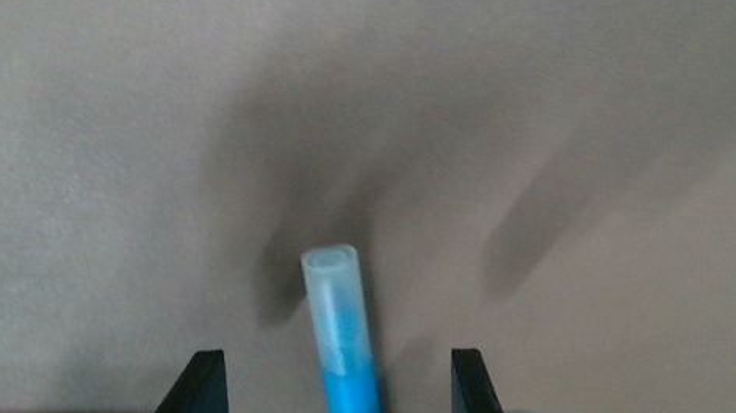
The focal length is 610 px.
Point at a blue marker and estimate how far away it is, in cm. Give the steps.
Position in the image: (337, 313)
Endpoints: (326, 393), (377, 384)
Size in the image = sqrt((377 - 326)**2 + (393 - 384)**2) = 52 px
True size ~ 1.5 cm
Distance = focal length * true size / size in the image = 610 * 1.5 / 52 = 17.6 cm
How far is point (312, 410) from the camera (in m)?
0.186
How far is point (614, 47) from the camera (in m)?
0.160
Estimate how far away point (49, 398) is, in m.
0.175
